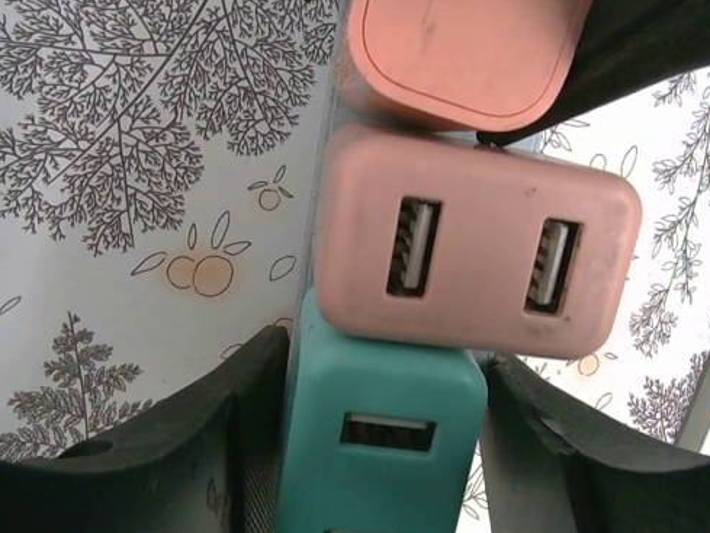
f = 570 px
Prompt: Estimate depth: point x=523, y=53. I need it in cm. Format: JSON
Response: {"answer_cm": 6.7}

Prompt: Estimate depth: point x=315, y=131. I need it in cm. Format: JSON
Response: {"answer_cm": 15.1}

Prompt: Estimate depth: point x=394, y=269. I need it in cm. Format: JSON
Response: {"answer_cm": 8.2}

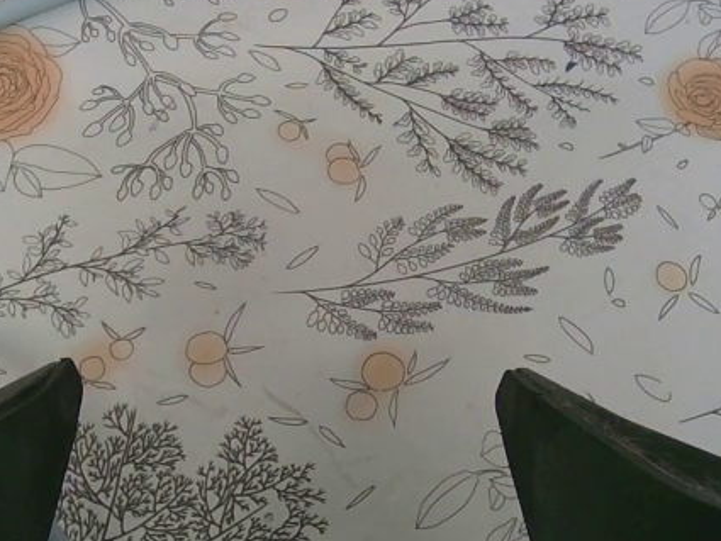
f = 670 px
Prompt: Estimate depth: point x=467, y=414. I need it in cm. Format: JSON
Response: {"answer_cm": 18.1}

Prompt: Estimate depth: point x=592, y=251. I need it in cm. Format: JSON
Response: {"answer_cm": 20.2}

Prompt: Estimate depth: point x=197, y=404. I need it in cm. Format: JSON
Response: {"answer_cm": 17.1}

